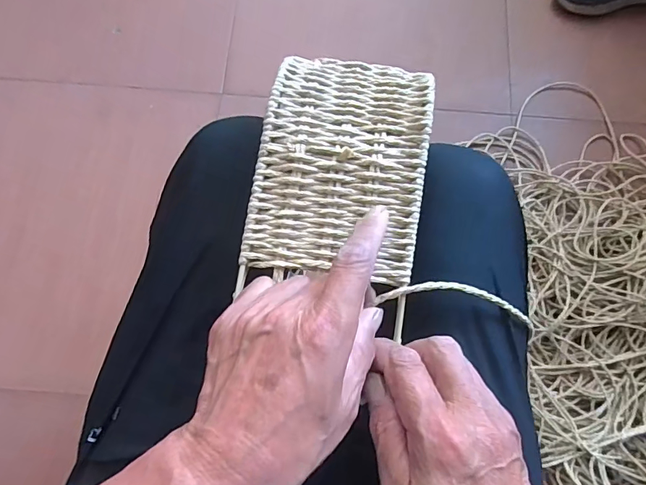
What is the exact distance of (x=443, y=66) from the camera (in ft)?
3.026

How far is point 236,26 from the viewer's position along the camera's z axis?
0.936 m

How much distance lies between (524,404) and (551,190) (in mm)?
596

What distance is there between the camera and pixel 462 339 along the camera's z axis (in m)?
0.309

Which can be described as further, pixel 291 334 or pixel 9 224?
pixel 9 224

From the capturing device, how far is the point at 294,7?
96.0cm

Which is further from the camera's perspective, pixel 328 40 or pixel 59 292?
pixel 328 40

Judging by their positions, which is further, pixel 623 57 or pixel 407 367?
pixel 623 57

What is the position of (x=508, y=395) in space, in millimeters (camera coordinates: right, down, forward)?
(135, 111, 312)

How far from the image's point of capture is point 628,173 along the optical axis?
0.801 meters

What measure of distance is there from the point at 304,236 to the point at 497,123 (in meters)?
0.704

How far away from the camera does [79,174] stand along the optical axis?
856 mm

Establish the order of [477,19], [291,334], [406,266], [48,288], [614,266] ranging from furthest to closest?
[477,19] → [48,288] → [614,266] → [406,266] → [291,334]

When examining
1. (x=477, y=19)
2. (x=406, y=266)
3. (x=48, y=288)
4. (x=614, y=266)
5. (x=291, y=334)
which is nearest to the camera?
(x=291, y=334)

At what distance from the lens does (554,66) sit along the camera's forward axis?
0.911 meters

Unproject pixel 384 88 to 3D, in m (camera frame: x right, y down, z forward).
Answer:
(0.046, -0.115, 0.324)

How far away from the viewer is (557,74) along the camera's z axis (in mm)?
904

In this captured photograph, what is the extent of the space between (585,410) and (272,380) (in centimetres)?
69.9

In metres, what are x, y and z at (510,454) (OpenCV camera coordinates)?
(0.105, 0.119, 0.241)

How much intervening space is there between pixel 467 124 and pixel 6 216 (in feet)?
2.957

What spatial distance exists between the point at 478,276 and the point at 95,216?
0.768 metres

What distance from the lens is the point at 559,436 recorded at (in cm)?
65.8

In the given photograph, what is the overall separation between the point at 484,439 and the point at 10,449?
0.898m
